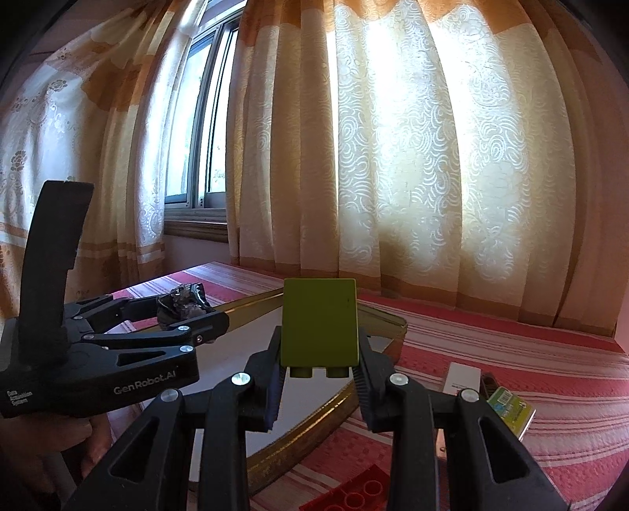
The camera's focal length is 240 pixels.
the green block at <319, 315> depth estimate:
0.096 metres.
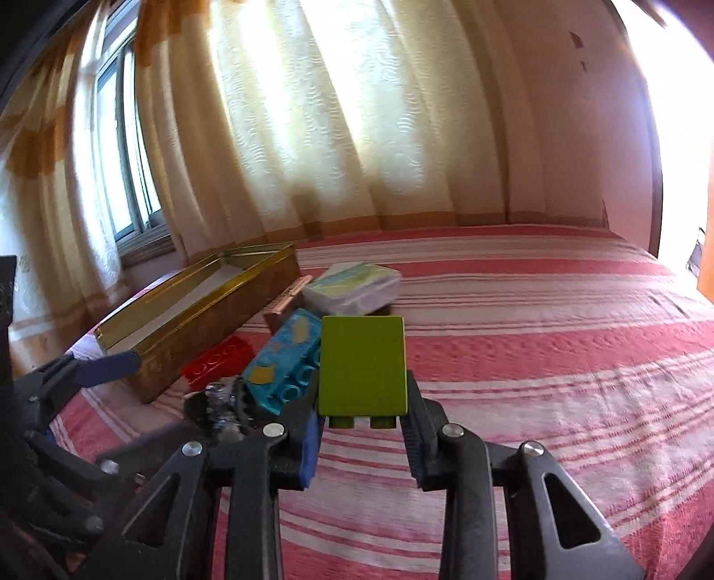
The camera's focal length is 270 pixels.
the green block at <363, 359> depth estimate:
0.096 metres.
